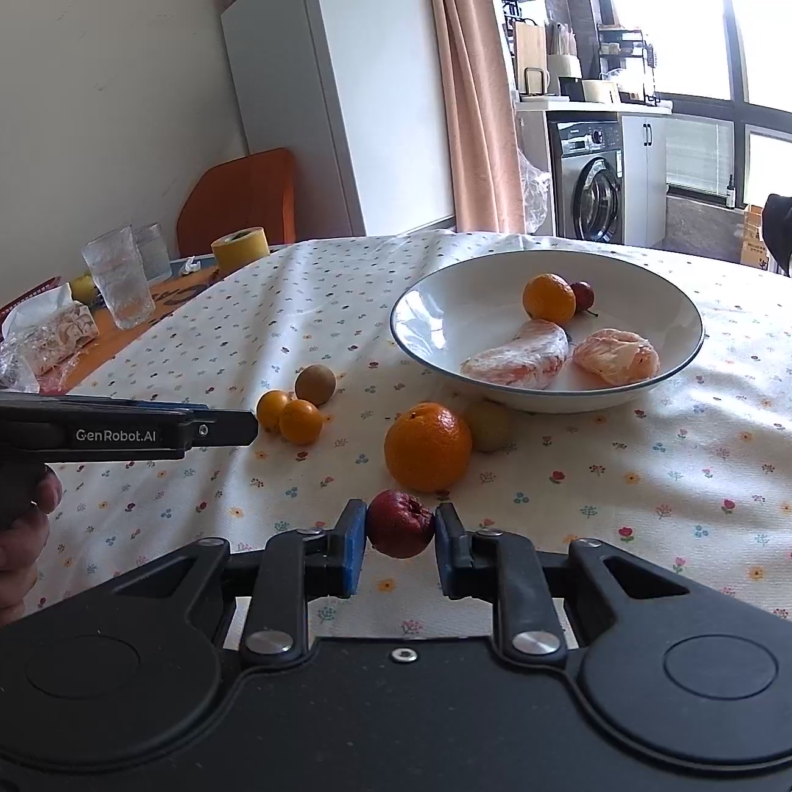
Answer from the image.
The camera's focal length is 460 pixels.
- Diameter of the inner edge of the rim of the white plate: 196 mm
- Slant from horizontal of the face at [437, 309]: 42 deg
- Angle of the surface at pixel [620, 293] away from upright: 52 deg
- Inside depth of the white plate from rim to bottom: 32 mm
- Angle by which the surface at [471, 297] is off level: 39 deg
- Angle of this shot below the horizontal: 35 deg
